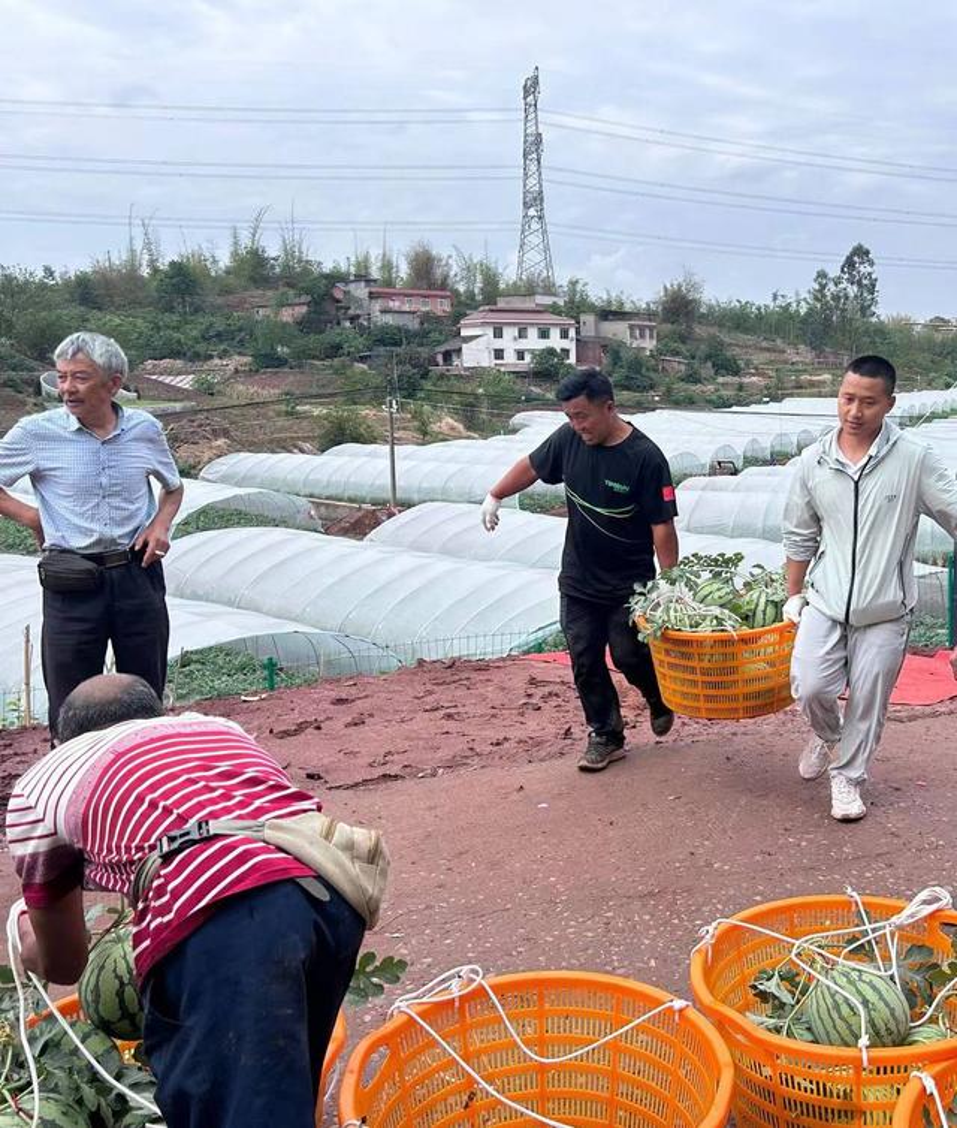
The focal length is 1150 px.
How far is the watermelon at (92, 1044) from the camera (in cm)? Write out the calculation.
Edge pixels: (40, 1049), (123, 1060)
Real span ~ 17.4 cm
Apparent span = sqrt((123 - 40)**2 + (1060 - 1049)**2) = 84 px
Depth = focal length * real span / apparent span = 1150 * 17.4 / 84 = 238.2 cm
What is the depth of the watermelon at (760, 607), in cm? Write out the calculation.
Edge pixels: (741, 606), (782, 606)
Real span ~ 16.8 cm
Apparent span = 782 - 741 = 41 px
Depth = focal length * real span / apparent span = 1150 * 16.8 / 41 = 471.2 cm
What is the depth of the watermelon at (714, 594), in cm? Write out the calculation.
Edge pixels: (696, 591), (737, 596)
Real span ~ 16.6 cm
Apparent span = sqrt((737 - 696)**2 + (596 - 591)**2) = 41 px
Depth = focal length * real span / apparent span = 1150 * 16.6 / 41 = 465.6 cm
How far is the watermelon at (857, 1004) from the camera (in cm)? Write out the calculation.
Edge pixels: (803, 1004), (909, 1005)
Real span ~ 22.2 cm
Apparent span = sqrt((909 - 803)**2 + (1005 - 1004)**2) = 106 px
Depth = focal length * real span / apparent span = 1150 * 22.2 / 106 = 240.8 cm
